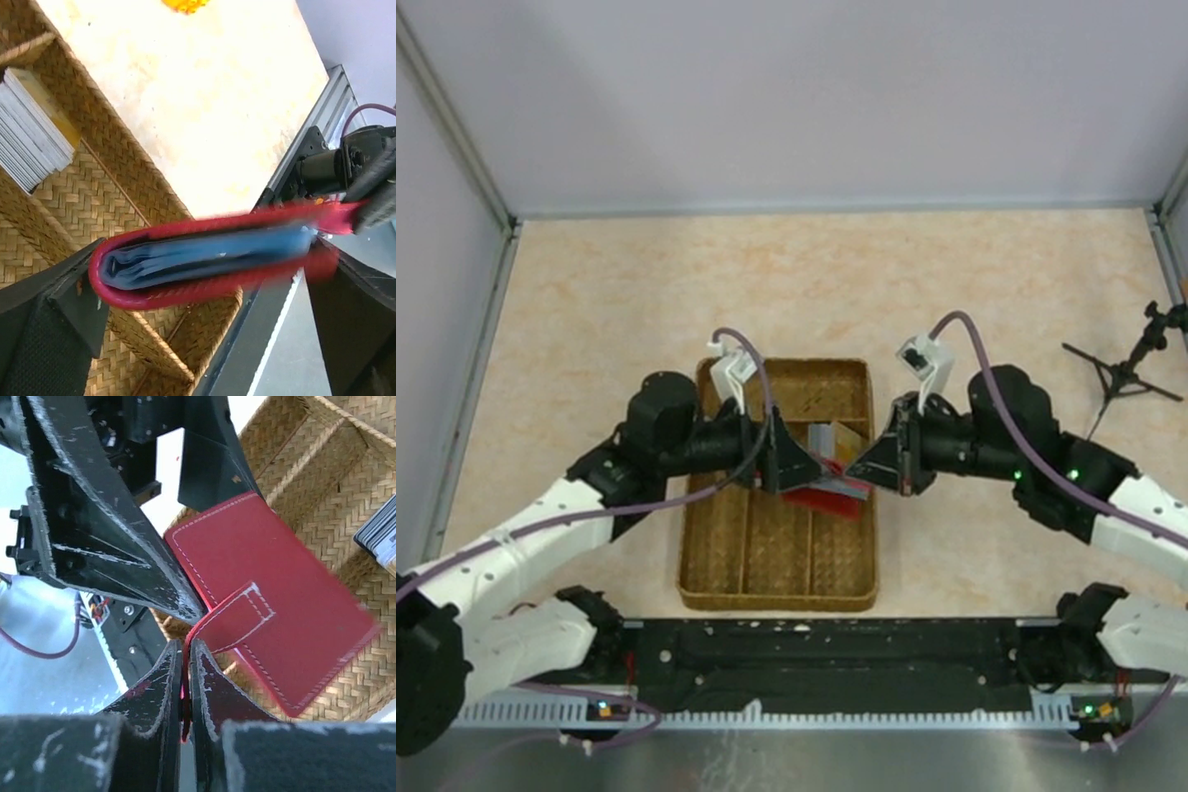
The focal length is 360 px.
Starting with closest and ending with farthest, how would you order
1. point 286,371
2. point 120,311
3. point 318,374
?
point 120,311 → point 286,371 → point 318,374

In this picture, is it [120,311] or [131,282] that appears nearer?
[131,282]

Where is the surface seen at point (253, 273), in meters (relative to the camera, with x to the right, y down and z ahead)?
(0.017, 0.023, 0.110)

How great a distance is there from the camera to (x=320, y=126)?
1.989 feet

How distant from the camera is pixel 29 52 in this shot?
0.718 ft

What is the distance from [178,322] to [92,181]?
15.2 cm

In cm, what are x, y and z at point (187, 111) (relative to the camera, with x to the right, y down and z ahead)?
(-1.1, -9.3, 38.5)

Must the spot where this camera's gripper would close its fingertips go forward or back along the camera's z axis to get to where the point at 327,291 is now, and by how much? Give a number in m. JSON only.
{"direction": "back", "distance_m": 0.030}

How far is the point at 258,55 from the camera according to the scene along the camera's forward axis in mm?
501

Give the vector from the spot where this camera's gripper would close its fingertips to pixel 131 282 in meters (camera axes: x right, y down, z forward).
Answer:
(-0.025, 0.006, -0.042)

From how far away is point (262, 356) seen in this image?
1.354 ft

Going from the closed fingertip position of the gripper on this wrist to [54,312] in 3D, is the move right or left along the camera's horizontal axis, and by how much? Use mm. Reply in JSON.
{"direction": "left", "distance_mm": 41}

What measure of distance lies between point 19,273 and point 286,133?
408 millimetres

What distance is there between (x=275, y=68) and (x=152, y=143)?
0.920 ft

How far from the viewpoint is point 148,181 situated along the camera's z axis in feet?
0.93

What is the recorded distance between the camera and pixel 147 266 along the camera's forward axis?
0.353 ft

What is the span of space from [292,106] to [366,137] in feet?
0.51

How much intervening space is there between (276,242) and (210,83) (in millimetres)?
339

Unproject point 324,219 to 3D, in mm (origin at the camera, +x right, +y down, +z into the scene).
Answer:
(53, 9, 148)

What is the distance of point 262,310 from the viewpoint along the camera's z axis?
16.71 inches

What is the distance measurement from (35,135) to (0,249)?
9.3cm

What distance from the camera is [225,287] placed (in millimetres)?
109

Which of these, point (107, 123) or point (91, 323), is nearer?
point (91, 323)

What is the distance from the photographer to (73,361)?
0.10 meters

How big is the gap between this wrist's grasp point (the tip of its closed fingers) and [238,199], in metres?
0.28

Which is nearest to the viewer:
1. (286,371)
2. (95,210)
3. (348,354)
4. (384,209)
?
(348,354)
